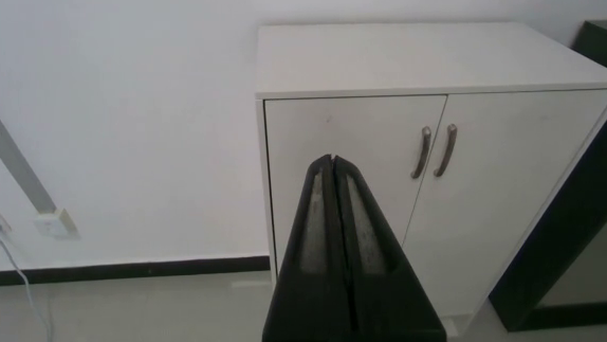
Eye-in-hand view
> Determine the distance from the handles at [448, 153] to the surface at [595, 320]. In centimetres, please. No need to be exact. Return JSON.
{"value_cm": 104}
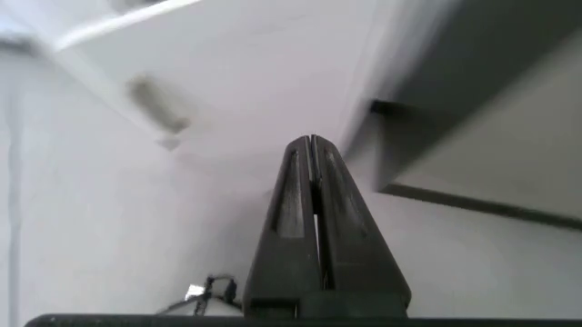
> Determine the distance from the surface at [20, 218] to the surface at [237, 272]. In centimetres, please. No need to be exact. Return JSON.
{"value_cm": 86}
